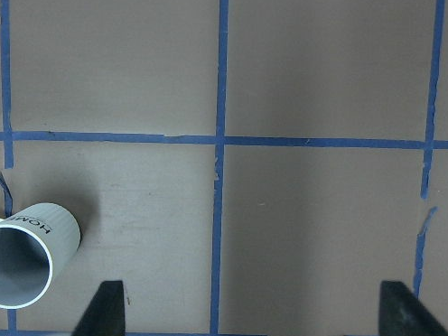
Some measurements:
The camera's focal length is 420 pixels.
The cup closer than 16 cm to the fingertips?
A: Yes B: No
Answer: B
